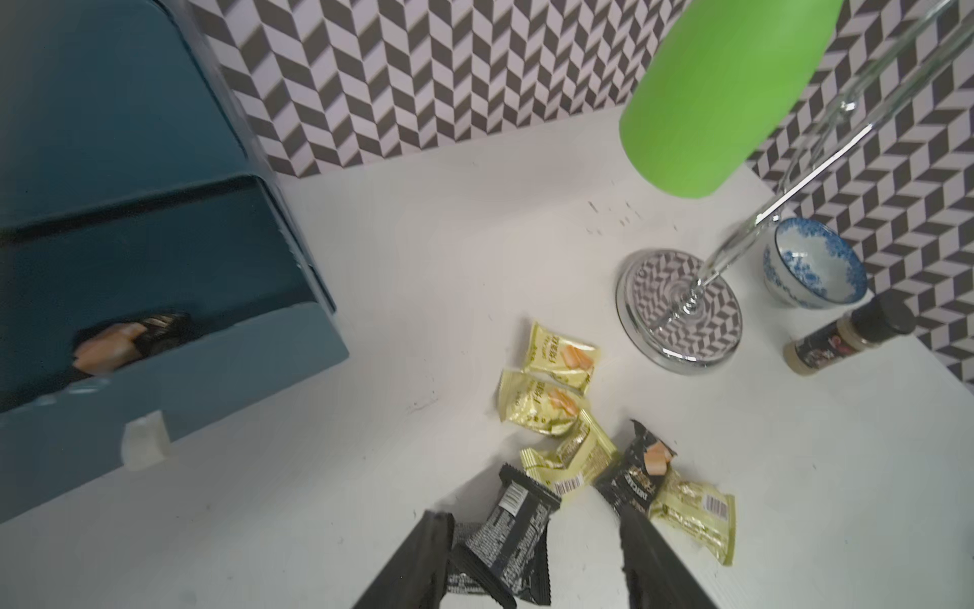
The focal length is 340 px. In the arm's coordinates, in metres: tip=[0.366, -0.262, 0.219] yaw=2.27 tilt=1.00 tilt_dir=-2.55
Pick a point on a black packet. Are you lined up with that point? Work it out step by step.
Black packet: pixel (163, 327)
Going straight down, the gripper lands at: (465, 522)
Error right in the picture ≈ -0.243 m
Error up in the picture ≈ 0.122 m
Picture right, in the arm's axes = (cos(yaw), sin(yaw)) = (cos(2.27), sin(2.27)) = (-0.644, 0.765)
Picture up, in the arm's axes = (-sin(yaw), cos(yaw)) = (-0.765, -0.644)
Move = error right × picture right + error up × picture up = -0.243 × (-0.644, 0.765) + 0.122 × (-0.765, -0.644) = (0.063, -0.264) m
Goal = tip + move = (0.366, -0.262) + (0.063, -0.264) = (0.429, -0.526) m
Length of the move = √(0.063² + (-0.264)²) = 0.271 m
Lined up (within 0.02 m)? 0.271 ≥ 0.02, so no
